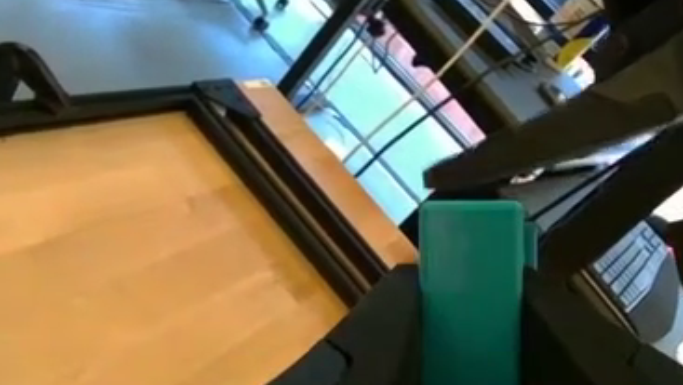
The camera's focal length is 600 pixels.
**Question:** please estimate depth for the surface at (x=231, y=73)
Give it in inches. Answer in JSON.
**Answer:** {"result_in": 97.9}

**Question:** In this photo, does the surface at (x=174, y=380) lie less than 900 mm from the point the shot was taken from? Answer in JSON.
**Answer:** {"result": true}

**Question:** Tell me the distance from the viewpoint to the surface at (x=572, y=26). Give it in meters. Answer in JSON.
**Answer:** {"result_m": 1.270}

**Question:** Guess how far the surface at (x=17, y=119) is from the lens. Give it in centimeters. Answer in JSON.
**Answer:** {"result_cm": 50.4}

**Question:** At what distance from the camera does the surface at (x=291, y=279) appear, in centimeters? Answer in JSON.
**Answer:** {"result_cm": 58.6}

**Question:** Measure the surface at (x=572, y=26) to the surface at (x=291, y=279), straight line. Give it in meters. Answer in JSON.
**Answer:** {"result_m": 0.987}

